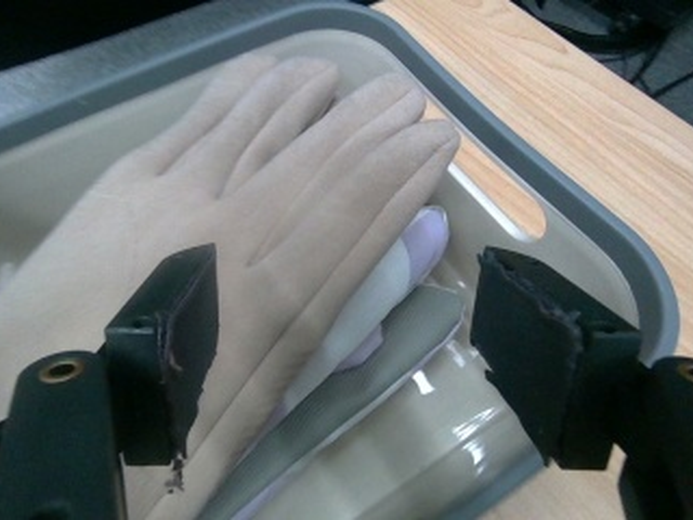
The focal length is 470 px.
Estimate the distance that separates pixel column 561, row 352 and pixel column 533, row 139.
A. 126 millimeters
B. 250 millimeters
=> B.
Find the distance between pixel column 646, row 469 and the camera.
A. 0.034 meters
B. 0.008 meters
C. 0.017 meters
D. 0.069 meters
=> D.
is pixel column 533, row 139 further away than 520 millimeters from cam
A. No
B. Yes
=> A.
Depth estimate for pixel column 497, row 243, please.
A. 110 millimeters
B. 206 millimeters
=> B.
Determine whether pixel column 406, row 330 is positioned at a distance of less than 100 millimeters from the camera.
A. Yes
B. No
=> B.
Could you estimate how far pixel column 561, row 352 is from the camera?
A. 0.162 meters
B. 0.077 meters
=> B.
